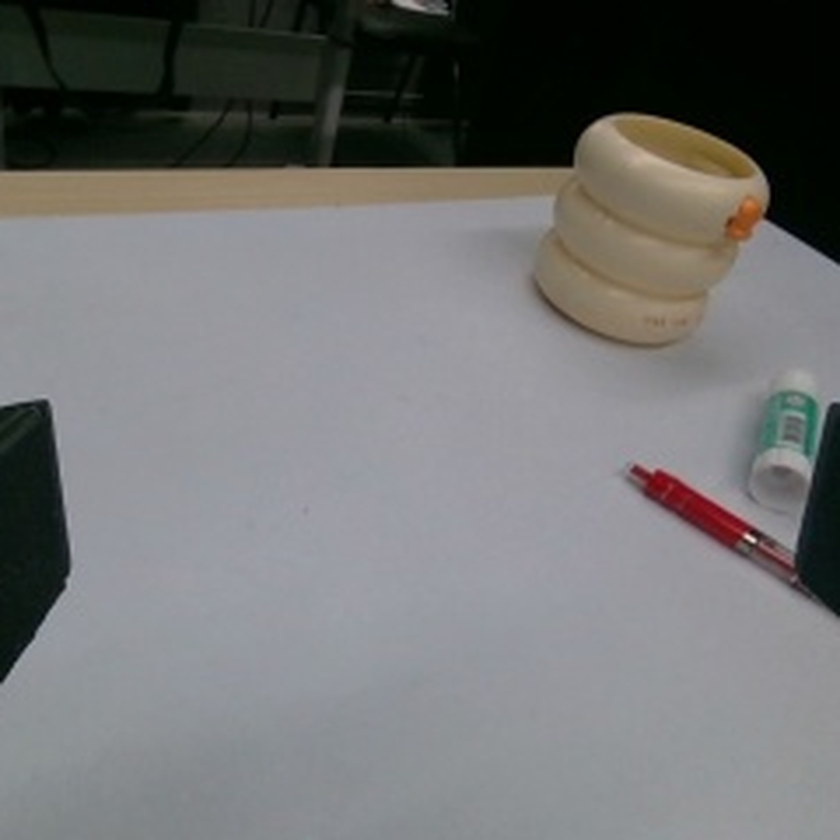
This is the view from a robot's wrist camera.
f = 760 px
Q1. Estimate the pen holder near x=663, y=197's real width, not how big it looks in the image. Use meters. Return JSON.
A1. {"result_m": 0.097}

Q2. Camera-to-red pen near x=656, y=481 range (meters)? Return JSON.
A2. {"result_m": 0.326}

